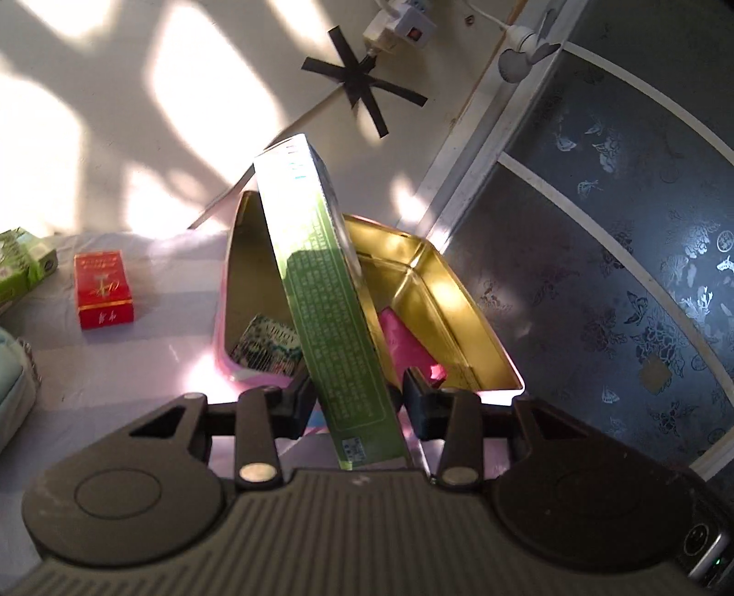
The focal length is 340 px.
The distance between the lens and the spot at (x=590, y=178) is 45.1 cm.
The distance between the lens and the spot at (x=167, y=263) is 34.5 cm.
The 3D distance between the spot at (x=552, y=281) and the spot at (x=376, y=89) comes to 42.4 cm.
Seen from the camera, the spot at (x=552, y=281) lies at a depth of 52.5 cm.
Measured from the camera, the spot at (x=296, y=242) is 13.5 cm away.
The camera is separated from the spot at (x=376, y=89) by 43.0 cm.
The spot at (x=561, y=373) appears at a camera distance of 51.9 cm.
Between the spot at (x=561, y=373) and the spot at (x=395, y=97), the distance is 54.0 cm.
